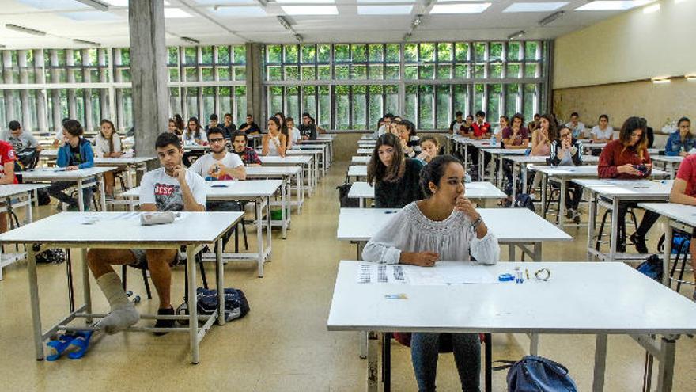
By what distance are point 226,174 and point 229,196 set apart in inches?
36.8

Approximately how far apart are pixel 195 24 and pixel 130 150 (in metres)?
3.16

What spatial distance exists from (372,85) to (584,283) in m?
14.6

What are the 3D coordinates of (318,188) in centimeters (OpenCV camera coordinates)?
(-55, -15, 1097)

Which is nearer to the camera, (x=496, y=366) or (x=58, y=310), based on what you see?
(x=496, y=366)

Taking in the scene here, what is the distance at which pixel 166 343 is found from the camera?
3779mm

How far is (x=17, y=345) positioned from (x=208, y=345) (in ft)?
4.02

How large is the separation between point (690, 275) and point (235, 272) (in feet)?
13.3

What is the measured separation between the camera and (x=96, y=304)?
4543 millimetres

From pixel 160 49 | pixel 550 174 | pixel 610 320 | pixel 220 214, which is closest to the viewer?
pixel 610 320

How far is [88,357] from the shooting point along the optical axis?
357 centimetres

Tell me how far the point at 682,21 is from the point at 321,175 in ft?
24.1

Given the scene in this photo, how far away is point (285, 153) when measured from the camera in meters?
9.34

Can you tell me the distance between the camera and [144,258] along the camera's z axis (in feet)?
12.7

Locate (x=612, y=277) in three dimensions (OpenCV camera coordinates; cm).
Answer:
(117, 36, 262)

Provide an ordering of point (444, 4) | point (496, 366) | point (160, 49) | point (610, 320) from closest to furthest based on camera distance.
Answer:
point (610, 320) < point (496, 366) < point (160, 49) < point (444, 4)

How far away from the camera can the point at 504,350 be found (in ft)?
11.9

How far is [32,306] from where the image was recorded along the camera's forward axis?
3.56 metres

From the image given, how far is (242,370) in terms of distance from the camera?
3.37 meters

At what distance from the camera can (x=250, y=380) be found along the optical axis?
10.6 ft

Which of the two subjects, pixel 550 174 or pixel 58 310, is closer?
pixel 58 310

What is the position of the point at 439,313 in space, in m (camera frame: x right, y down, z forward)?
(0.33, 0.43, 2.15)

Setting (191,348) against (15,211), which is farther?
(15,211)
